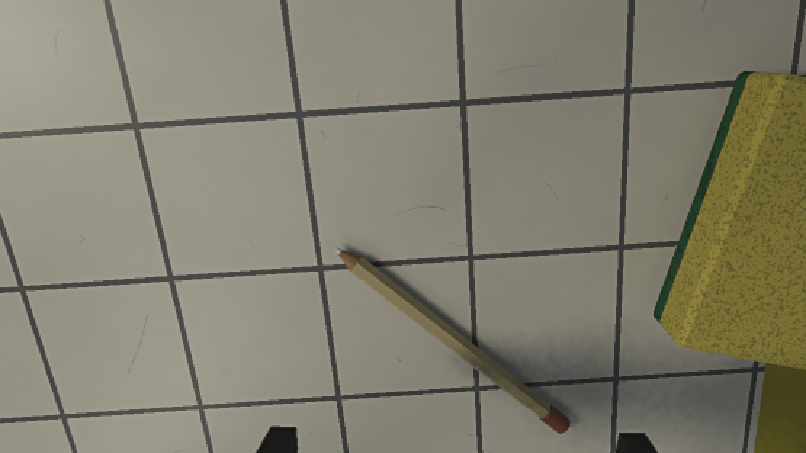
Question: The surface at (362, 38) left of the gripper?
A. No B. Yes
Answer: B

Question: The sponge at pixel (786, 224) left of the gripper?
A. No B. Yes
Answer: A

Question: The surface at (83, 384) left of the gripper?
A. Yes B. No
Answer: A

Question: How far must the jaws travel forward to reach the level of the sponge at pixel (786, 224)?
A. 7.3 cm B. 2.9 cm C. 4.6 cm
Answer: C

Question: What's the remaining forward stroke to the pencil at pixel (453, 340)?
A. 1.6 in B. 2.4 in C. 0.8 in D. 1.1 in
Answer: B

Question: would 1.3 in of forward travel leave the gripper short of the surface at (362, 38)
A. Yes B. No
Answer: A

